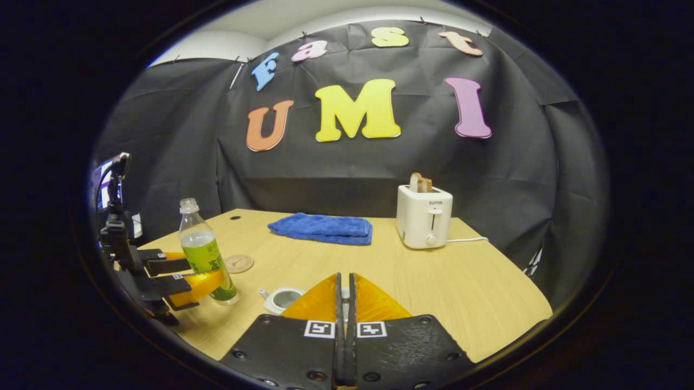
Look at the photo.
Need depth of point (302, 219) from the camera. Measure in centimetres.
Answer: That's 64.7 cm.
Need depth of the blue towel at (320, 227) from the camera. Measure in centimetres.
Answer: That's 56.0 cm.
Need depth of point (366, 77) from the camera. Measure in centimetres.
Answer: That's 56.5 cm.
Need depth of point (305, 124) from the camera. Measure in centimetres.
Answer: That's 70.4 cm.
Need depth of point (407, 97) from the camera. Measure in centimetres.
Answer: That's 53.0 cm.
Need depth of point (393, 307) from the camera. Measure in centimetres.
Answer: That's 8.7 cm.
